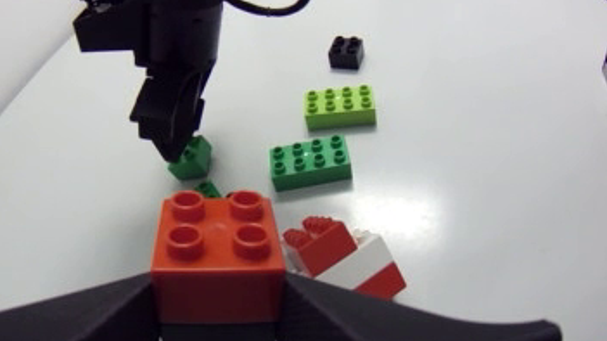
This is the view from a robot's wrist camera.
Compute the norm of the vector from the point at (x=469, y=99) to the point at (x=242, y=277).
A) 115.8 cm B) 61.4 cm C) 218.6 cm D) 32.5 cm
D)
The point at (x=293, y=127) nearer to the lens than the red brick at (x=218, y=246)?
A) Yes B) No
B)
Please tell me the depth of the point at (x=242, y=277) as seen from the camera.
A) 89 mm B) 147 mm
A)
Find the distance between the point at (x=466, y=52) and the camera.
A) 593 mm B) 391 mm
B)
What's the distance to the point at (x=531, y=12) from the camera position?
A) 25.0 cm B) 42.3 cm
B)
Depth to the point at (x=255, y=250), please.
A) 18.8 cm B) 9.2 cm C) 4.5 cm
B)
